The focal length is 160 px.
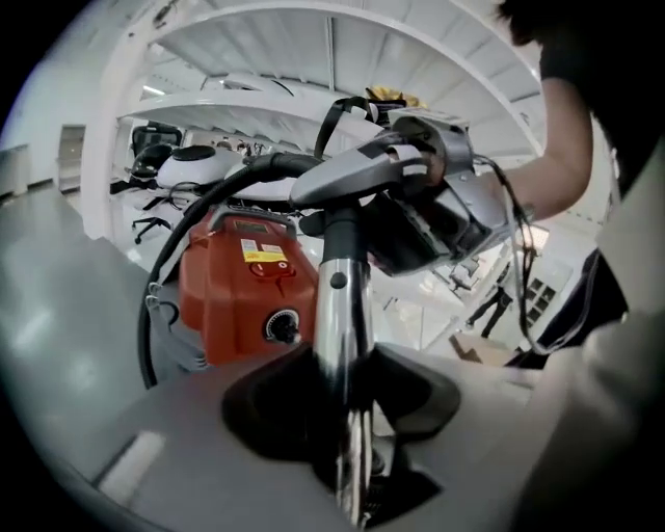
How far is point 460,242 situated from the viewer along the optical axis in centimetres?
9.9

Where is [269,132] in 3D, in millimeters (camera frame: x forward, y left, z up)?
(610, 333, 668)

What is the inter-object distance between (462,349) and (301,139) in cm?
232.5

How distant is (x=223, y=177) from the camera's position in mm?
499

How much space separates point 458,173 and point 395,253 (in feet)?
0.269

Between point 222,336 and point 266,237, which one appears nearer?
point 222,336

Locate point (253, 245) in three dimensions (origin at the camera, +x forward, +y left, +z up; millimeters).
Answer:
(209, 120, 29)

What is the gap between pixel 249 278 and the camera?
15.6 centimetres

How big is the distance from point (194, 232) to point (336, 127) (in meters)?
0.366

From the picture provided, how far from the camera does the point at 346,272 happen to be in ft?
0.289

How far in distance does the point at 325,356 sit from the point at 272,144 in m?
1.091

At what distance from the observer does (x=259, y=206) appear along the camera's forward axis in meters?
0.430

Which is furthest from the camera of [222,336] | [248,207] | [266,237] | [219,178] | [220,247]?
[219,178]

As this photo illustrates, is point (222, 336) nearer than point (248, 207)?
Yes

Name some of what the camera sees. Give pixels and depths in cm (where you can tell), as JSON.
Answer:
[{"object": "grey curved handle", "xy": [364, 171], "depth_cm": 9.3}, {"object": "black hose", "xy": [209, 203]}]

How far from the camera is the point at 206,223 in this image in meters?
0.191

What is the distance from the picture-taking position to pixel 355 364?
0.074m

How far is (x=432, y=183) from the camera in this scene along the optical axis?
0.104 m
